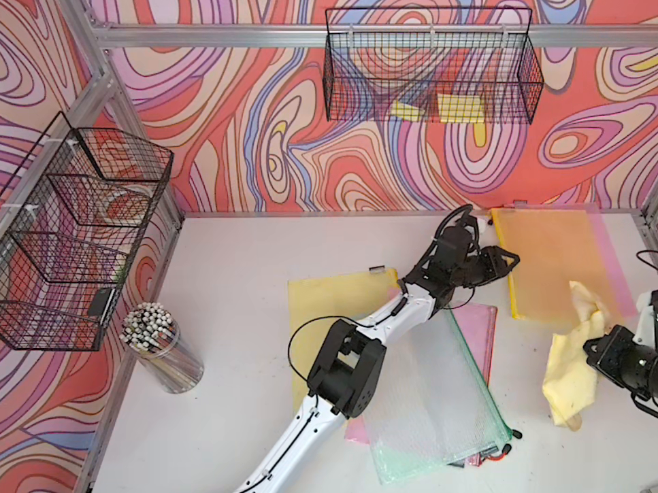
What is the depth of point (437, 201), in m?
1.252
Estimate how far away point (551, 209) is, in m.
1.276
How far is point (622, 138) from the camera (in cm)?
111.8
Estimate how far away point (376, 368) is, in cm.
73.8
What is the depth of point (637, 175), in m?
1.199
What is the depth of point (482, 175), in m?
1.196
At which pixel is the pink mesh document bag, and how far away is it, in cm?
(627, 299), 107.6 cm
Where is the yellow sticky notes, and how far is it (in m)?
(454, 110), 0.845 m
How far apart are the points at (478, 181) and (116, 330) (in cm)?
82.1
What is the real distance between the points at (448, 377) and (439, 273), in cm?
19.6
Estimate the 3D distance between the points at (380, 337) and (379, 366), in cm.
4.4
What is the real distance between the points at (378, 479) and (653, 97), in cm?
92.5
